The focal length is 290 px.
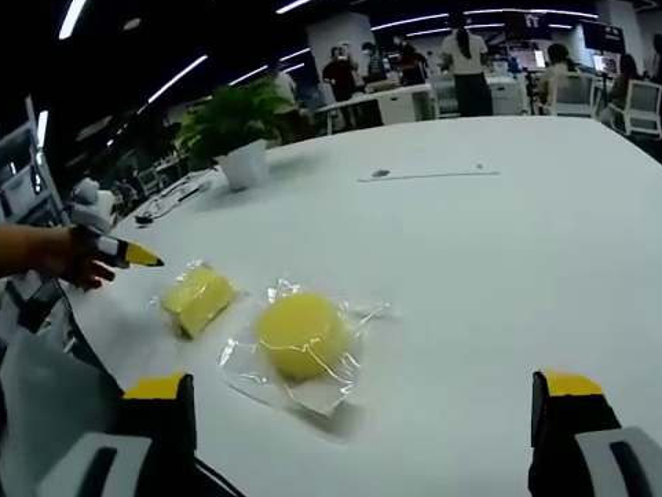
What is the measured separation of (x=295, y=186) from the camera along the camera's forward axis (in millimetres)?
704

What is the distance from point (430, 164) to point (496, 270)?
0.372 m

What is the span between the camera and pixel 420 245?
1.141 feet

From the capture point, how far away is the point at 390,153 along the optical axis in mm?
726

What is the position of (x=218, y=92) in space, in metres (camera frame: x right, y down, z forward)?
(-0.323, -0.426, 0.677)

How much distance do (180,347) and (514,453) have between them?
36.5 centimetres

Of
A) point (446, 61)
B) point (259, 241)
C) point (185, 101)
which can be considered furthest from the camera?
point (185, 101)

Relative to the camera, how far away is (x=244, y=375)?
0.846 ft

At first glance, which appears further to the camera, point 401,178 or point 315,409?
point 401,178

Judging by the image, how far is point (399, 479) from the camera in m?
0.139

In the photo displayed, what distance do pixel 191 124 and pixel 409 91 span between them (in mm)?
2591

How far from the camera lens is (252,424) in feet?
0.680

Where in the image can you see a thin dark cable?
(428,175)

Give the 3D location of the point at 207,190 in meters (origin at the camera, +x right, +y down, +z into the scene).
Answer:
(-0.495, -0.227, 1.062)

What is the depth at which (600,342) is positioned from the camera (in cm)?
15.0

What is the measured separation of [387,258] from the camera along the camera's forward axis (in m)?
0.349

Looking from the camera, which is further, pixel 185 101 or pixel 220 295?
pixel 185 101

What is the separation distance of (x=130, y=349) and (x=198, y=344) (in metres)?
0.158

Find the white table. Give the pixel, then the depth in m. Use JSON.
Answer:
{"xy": [580, 284], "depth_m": 0.205}
